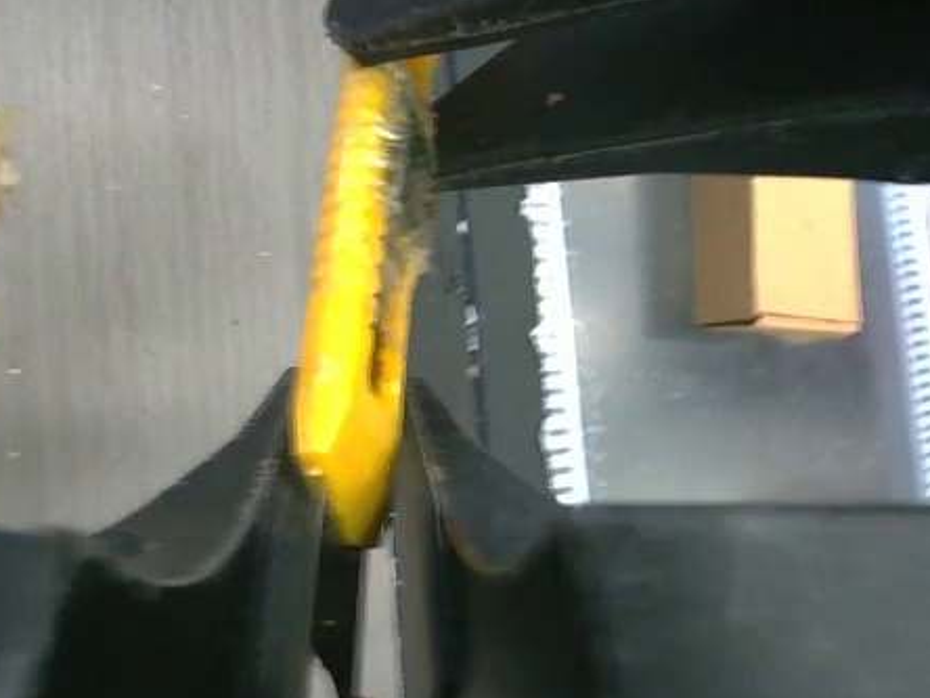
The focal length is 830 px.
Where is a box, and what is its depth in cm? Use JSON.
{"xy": [776, 237], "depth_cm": 50.1}
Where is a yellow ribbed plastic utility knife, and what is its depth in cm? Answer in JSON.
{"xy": [375, 237], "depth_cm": 11.3}
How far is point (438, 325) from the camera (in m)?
0.444
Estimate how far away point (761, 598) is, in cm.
3.2
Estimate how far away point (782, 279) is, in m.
0.498
